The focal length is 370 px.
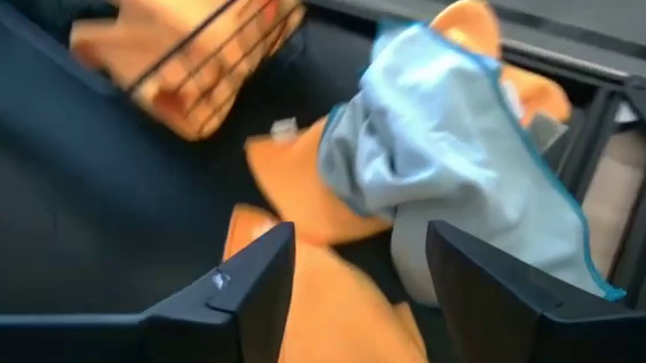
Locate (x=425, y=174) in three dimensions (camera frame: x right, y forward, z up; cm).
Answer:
(5.8, 20.6, 0.4)

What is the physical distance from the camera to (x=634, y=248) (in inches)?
9.76

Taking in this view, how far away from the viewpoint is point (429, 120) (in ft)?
0.855

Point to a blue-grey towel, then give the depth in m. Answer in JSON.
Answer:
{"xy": [473, 146], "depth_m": 0.253}

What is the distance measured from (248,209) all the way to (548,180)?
0.797 ft

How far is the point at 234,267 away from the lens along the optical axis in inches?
2.96

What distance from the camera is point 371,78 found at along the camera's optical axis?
11.60 inches

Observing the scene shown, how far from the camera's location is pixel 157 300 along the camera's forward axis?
30.4 centimetres

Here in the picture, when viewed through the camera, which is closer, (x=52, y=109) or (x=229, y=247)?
(x=229, y=247)

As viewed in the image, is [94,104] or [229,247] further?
[94,104]

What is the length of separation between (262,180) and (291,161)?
3.0cm

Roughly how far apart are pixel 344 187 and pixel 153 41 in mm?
265

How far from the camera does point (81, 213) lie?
1.174 ft

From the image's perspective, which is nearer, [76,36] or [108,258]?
[108,258]

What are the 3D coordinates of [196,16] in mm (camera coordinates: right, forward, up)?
(-120, 356, 158)

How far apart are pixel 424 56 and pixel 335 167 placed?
0.122 meters

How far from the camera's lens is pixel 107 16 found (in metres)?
0.511

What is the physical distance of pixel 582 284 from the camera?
0.244m
